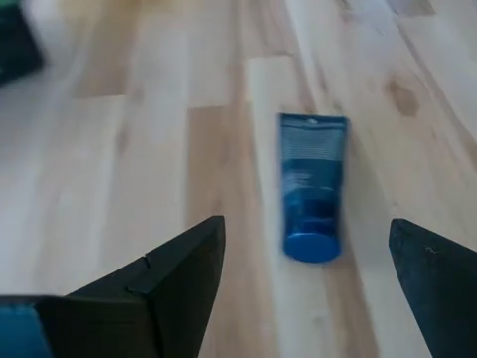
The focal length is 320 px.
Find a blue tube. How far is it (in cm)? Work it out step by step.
Position in the image: (310, 189)
Endpoints: (281, 187), (341, 190)
Apparent size = √((341 - 281)² + (190 - 187)²) = 60 px
Real size ≈ 3.1 cm
Depth = focal length · real size / apparent size = 320 · 3.1 / 60 = 16.5 cm
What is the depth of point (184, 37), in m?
0.26
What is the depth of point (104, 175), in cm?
19.0
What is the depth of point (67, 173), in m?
0.19
